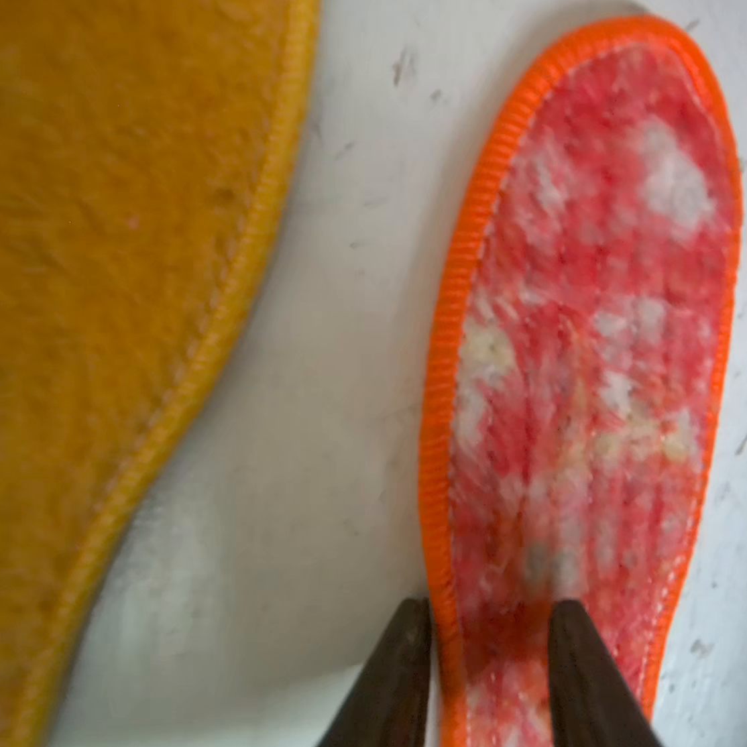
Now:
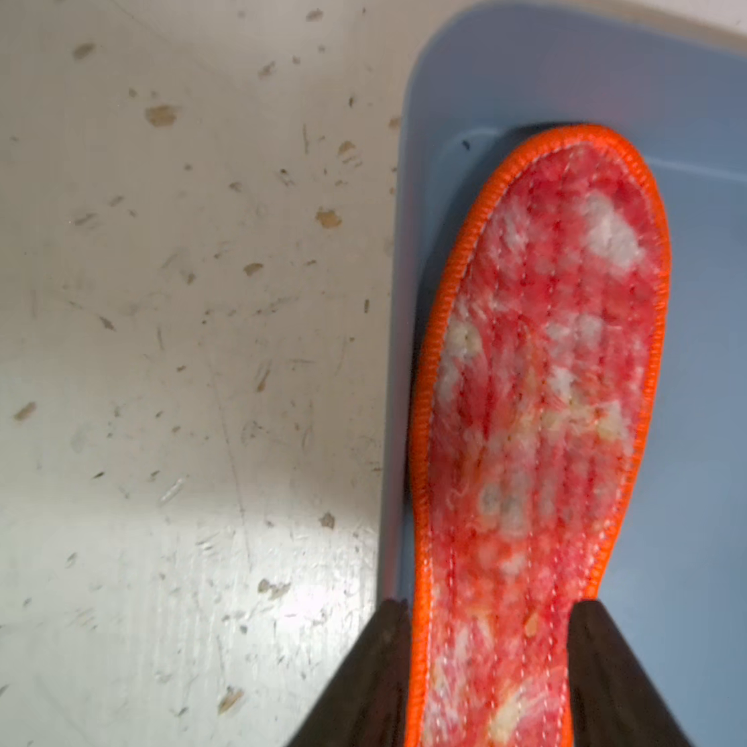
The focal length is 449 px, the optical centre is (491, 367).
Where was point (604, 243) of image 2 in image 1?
moved
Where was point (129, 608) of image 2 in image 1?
hidden
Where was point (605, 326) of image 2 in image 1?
moved
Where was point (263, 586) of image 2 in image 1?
[694, 647]
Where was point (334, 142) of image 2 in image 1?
out of view
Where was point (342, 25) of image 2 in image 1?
out of view
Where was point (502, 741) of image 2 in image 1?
out of view
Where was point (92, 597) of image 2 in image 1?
hidden
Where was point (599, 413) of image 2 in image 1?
moved
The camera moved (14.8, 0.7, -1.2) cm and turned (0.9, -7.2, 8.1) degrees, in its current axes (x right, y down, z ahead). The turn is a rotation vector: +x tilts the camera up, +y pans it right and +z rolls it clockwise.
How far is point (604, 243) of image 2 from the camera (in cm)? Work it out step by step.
Match in image 1: it moved, so can't triangulate
Depth by eye ≈ 13.0 cm
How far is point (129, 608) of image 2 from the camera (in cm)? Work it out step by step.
Match in image 1: hidden, so can't triangulate
Depth by eye ≈ 12.1 cm
